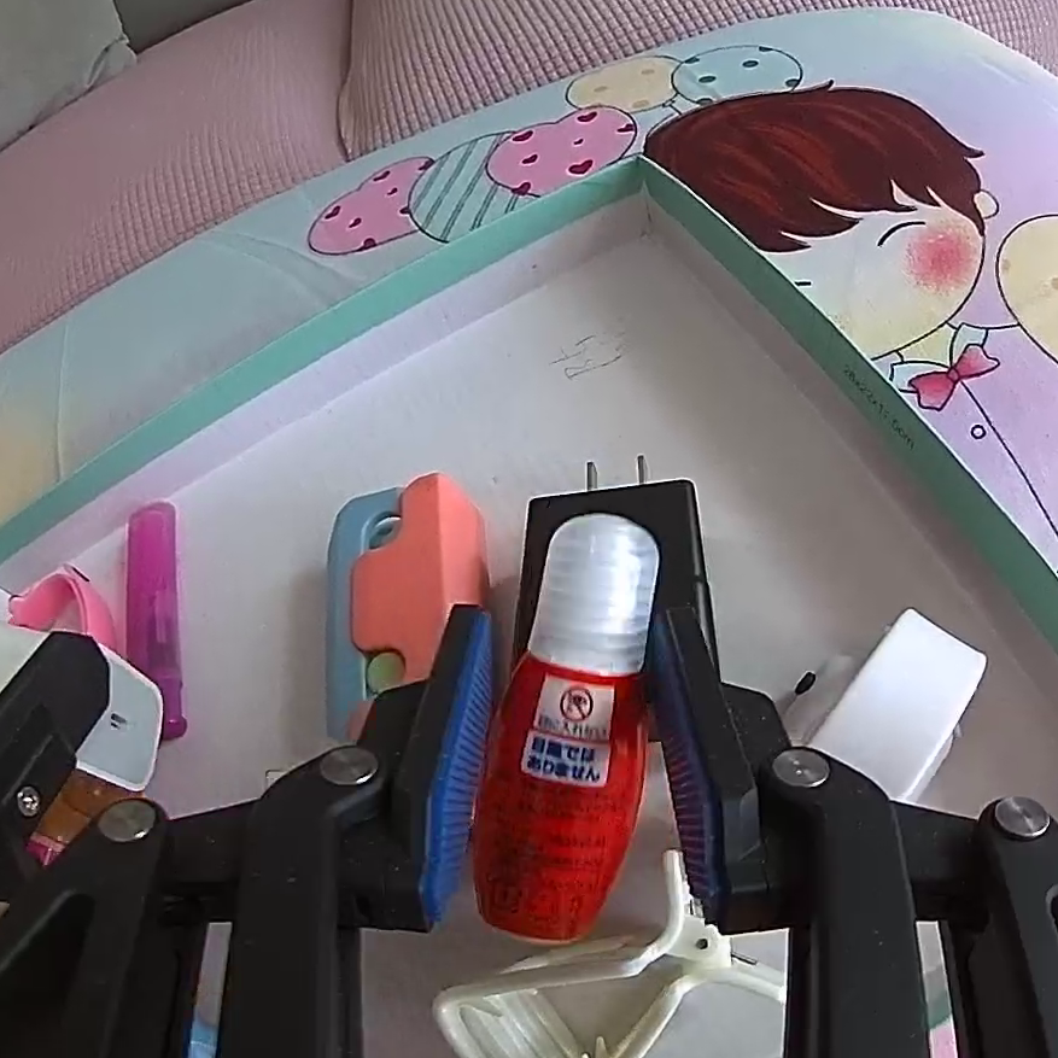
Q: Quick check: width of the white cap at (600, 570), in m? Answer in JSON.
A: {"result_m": 0.02}
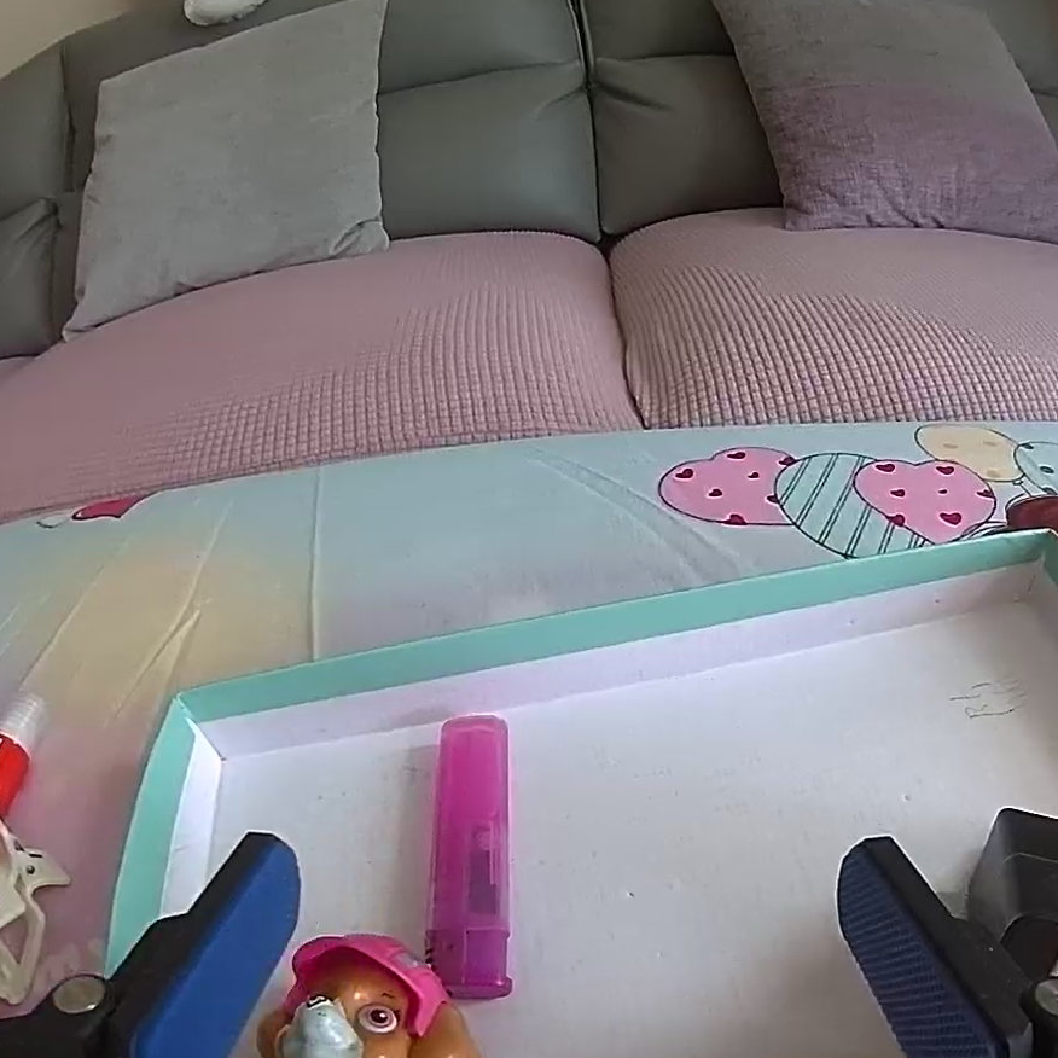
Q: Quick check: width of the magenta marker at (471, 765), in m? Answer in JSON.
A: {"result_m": 0.02}
